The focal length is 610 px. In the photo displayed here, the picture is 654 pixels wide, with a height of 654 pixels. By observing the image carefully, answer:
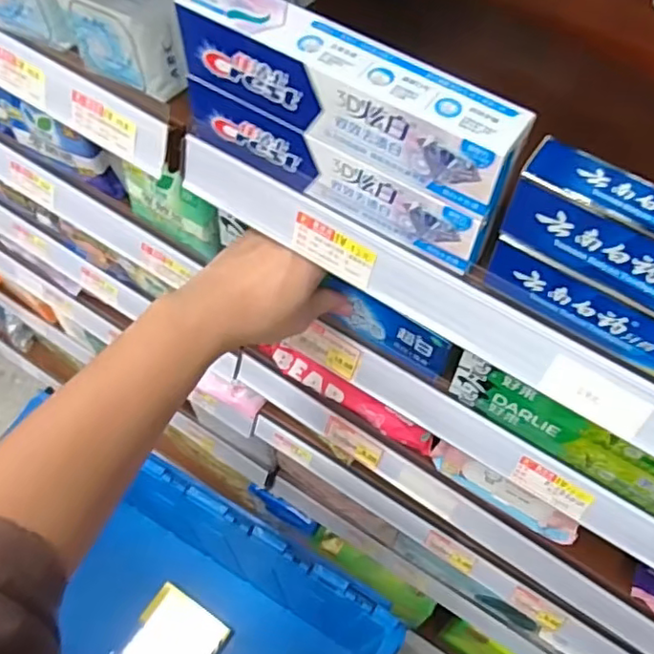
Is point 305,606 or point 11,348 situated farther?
point 11,348

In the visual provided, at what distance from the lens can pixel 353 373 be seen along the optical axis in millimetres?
549

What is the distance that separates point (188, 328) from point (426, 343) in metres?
0.184

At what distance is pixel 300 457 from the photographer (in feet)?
2.881

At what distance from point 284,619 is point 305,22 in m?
0.978

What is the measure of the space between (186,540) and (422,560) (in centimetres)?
42.1

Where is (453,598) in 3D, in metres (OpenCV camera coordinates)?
(0.228, 0.490, 1.074)

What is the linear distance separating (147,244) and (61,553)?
0.350 m

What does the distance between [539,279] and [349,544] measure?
38.02 inches

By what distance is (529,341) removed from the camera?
377mm

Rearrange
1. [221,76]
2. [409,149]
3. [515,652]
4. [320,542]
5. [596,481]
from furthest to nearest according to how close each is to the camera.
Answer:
1. [320,542]
2. [515,652]
3. [596,481]
4. [221,76]
5. [409,149]

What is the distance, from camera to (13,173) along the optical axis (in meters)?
0.701

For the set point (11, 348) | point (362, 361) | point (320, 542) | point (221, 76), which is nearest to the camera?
point (221, 76)

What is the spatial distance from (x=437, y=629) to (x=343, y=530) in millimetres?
383

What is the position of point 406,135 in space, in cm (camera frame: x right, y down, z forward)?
(4.3, -10.3, 33.3)

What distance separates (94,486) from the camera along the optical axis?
0.372m

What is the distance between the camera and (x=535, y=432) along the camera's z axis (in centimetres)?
47.2

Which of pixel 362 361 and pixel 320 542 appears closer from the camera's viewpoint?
pixel 362 361

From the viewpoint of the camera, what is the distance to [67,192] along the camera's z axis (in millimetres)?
677

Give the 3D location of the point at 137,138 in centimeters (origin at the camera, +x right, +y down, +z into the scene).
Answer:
(-13.8, -13.8, 46.9)

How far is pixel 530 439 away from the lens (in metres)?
0.479

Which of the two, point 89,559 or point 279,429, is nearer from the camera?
point 279,429

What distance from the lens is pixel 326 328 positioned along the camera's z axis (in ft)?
1.774
